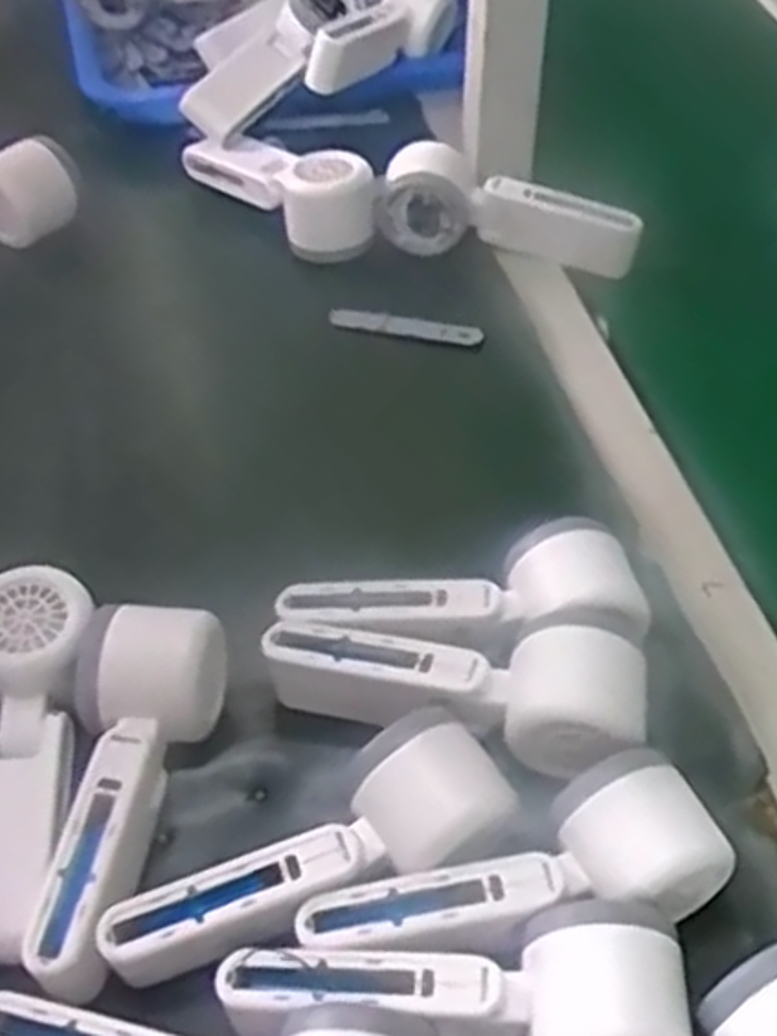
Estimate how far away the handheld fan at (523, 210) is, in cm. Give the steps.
Edges: (382, 182), (628, 272)
Real size ≈ 17.6 cm
Size in pixels = √((628 − 382)² + (272 − 182)²) = 262 px
Focal length ≈ 1240 px
Depth = focal length × real size ÷ size in pixels = 1240 × 17.6 ÷ 262 = 83.3 cm
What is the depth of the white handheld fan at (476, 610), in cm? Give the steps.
Edges: (274, 608), (643, 590)
Real size ≈ 17.4 cm
Size in pixels = √((643 − 274)² + (608 − 590)²) = 369 px
Depth = focal length × real size ÷ size in pixels = 1240 × 17.4 ÷ 369 = 58.5 cm
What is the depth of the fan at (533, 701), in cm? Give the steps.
Edges: (277, 698), (647, 701)
Real size ≈ 16.5 cm
Size in pixels = √((647 − 277)² + (701 − 698)²) = 370 px
Depth = focal length × real size ÷ size in pixels = 1240 × 16.5 ÷ 370 = 55.3 cm
